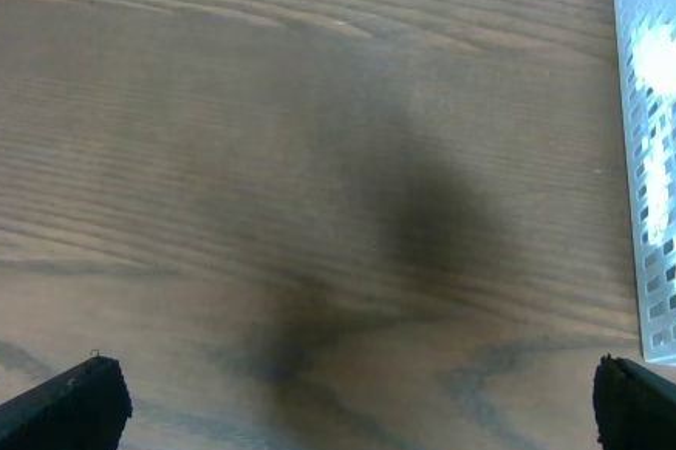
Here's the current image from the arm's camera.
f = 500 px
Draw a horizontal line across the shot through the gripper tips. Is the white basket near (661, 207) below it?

no

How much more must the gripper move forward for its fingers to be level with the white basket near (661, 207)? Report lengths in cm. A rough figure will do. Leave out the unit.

15

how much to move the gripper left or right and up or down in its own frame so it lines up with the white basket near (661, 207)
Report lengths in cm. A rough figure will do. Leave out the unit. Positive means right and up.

(15, -4)

